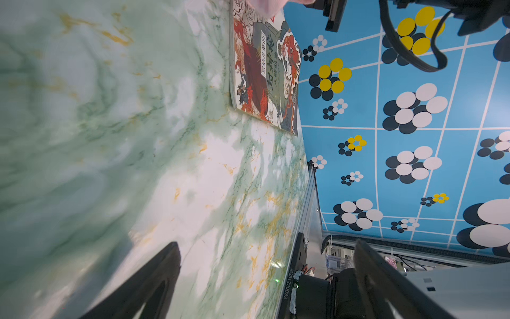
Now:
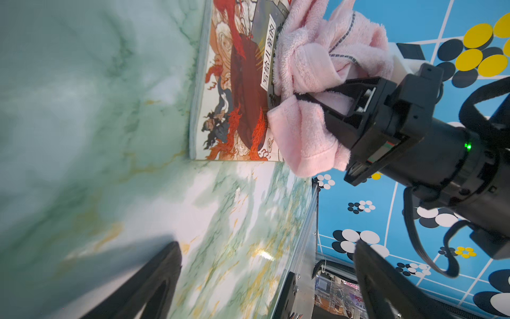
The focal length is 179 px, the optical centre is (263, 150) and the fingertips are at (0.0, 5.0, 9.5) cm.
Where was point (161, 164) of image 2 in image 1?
[217, 118]
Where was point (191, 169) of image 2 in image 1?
[229, 125]
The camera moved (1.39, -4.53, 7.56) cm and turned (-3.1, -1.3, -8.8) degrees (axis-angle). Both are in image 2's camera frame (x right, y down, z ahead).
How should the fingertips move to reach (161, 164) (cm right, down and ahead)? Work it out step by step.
In image 1: (217, 118)
Lens distortion: small
Without the rotation = (217, 118) rotated by (3.1, 1.3, 8.8) degrees = (227, 102)
Disparity in x = 227 - 161 = 66 px
Pixels from centre = 227 - 263 = -36 px
Depth = (focal length · move right - pixels from centre · move ahead) / disparity = (179 · 1.39 - (-36) · 7.56) / 66 = (248.81 - (-272.16)) / 66 = 520.97 / 66 = 7.9 cm
Right of the camera = (x - centre x) · depth / focal length = (161 - 263) · 7.9 / 179 = -4.5 cm
Down from the camera = (y - centre y) · depth / focal length = (164 - 150) · 7.9 / 179 = 0.6 cm
From the fingertips = (right, down, depth) - fingertips = (-4.5, 0.6, 7.9) - (0.0, 5.0, 9.5) = (-4.5, -4.4, -1.6) cm
If I closed now, would that point be between the fingertips? no
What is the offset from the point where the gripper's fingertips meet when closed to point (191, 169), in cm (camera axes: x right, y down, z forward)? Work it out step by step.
In image 1: (229, 125)
Lens distortion: small
Without the rotation = (229, 125) rotated by (3.1, 1.3, 8.8) degrees = (238, 111)
Disparity in y = 111 - 169 = -58 px
Pixels from centre = 111 - 150 = -39 px
Depth = (focal length · move down - pixels from centre · move ahead) / disparity = (179 · (-4.53) - (-39) · 7.56) / (-58) = (-810.87 - (-294.84)) / (-58) = -516.03 / (-58) = 8.9 cm
Right of the camera = (x - centre x) · depth / focal length = (191 - 263) · 8.9 / 179 = -3.6 cm
Down from the camera = (y - centre y) · depth / focal length = (169 - 150) · 8.9 / 179 = 0.9 cm
From the fingertips = (right, down, depth) - fingertips = (-3.6, 0.9, 8.9) - (0.0, 5.0, 9.5) = (-3.6, -4.1, -0.6) cm
If I closed now, would that point be between the fingertips? no
